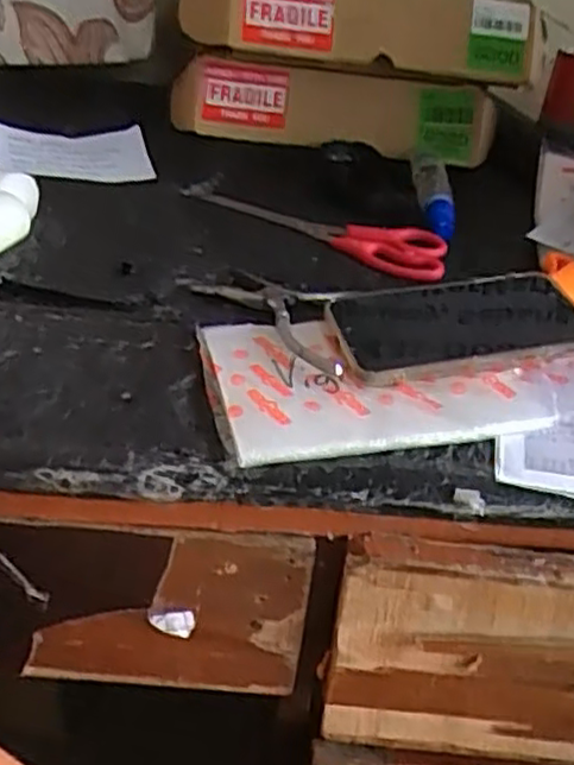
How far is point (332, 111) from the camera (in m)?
0.725
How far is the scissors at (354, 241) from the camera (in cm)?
61.8
